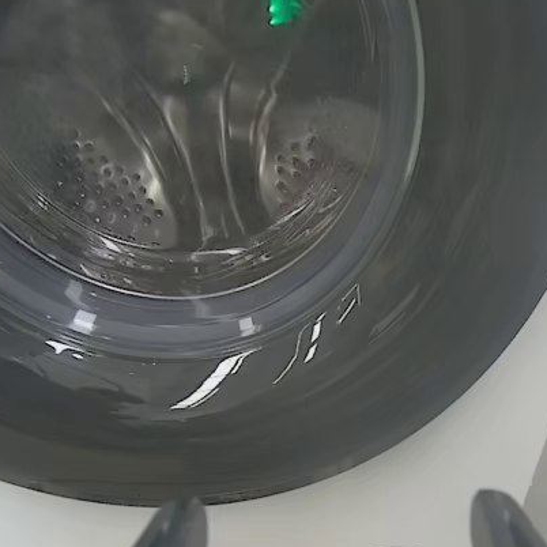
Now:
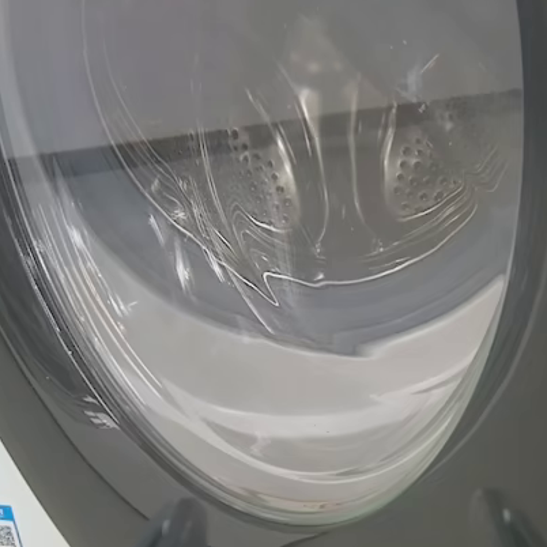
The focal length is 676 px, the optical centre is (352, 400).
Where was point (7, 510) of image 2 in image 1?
out of view
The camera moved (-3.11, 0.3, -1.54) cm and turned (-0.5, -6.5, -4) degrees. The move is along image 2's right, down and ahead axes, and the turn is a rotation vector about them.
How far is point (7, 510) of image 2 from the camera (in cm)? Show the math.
Match in image 1: out of view, so can't triangulate
Estimated depth ≈ 53.2 cm
